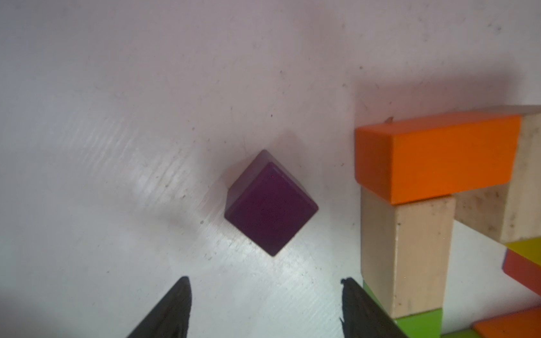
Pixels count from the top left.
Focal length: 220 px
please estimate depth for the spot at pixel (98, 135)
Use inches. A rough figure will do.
4 in

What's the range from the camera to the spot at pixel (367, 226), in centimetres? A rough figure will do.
12 cm

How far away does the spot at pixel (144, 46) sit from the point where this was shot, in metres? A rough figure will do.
0.09 m

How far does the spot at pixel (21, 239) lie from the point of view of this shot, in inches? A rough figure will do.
4 in

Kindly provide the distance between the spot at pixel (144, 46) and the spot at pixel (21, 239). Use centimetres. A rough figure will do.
11 cm

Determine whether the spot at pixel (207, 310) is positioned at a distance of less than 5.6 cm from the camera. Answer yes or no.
no

